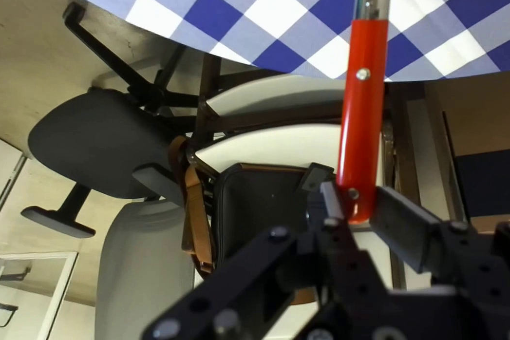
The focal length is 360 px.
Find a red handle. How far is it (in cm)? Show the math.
Location: (361, 122)
Endpoints: (352, 223), (370, 20)
Span in the image = √((370 − 352)² + (223 − 20)²) = 204 px
Real span ≈ 8.9 cm
Distance = focal length × real span ÷ span in the image = 360 × 8.9 ÷ 204 = 15.7 cm
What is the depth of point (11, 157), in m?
2.118
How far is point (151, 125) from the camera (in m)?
1.040
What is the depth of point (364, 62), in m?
0.153
